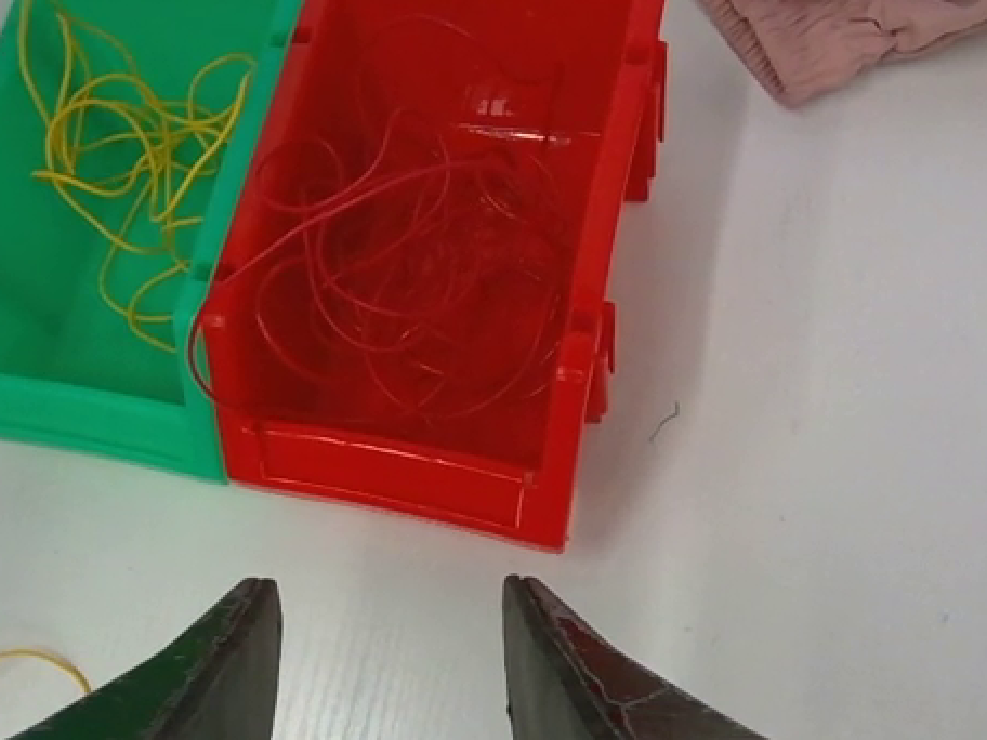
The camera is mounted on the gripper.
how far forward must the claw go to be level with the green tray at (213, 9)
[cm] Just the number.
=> 27.1
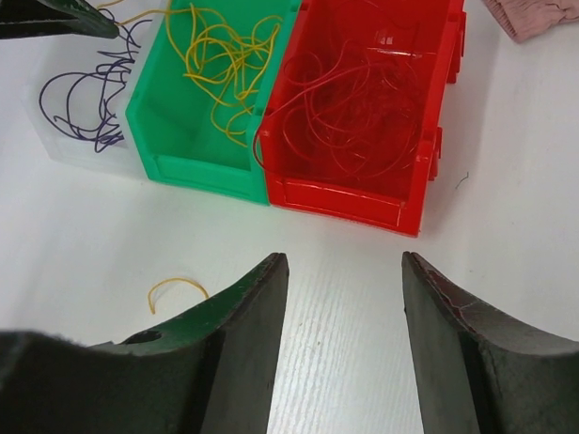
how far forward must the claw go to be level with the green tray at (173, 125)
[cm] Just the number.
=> 20.5
